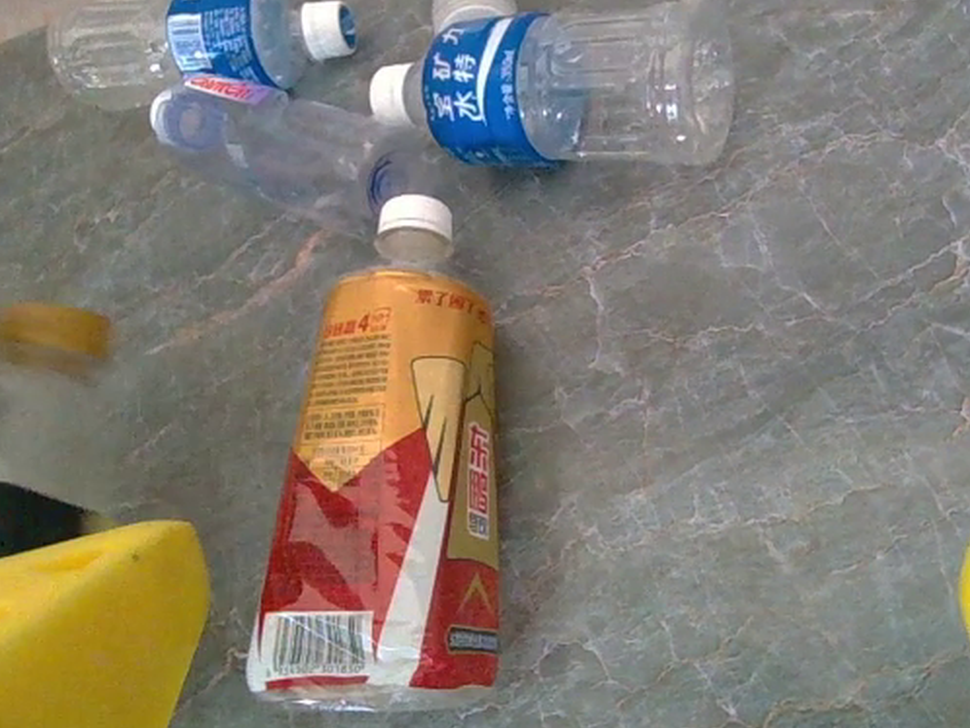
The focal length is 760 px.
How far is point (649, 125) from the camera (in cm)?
29.8
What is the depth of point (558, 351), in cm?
30.6
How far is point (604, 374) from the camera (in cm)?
29.5
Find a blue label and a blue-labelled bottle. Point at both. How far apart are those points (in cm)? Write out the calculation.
Blue label: pixel (470, 61), depth: about 30.5 cm
Blue-labelled bottle: pixel (119, 51), depth: about 41.1 cm
Gap across the image: about 20.9 cm
Depth gap = 41.1 - 30.5 = 10.6 cm
Distance = sqrt(gap across the image^2 + depth gap^2) = sqrt(20.9^2 + 10.6^2) = 23.4 cm
